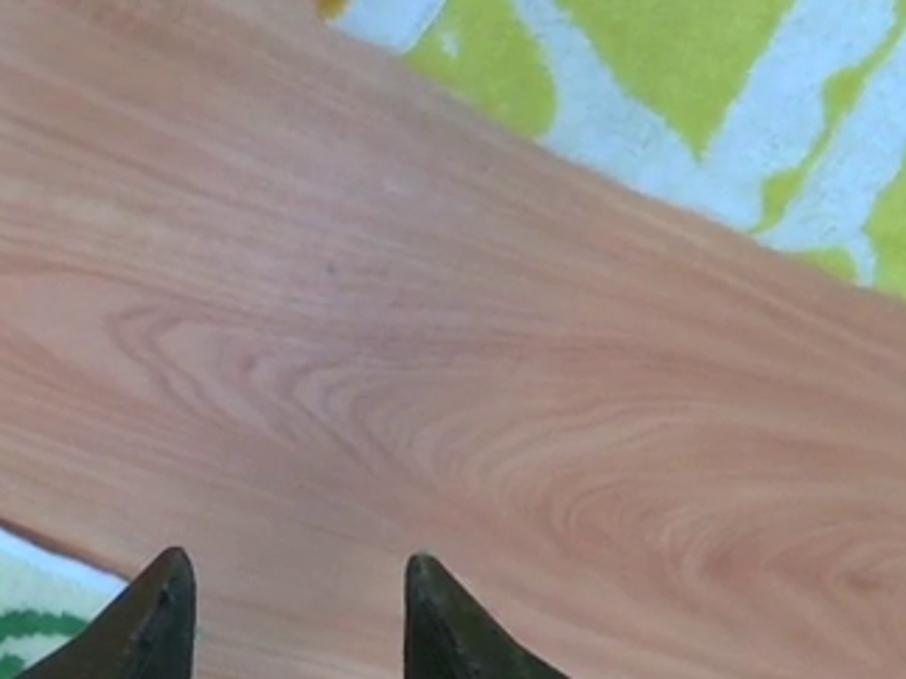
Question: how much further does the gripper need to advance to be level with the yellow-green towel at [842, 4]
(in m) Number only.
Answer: 0.128

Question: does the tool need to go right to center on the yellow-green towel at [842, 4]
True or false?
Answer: true

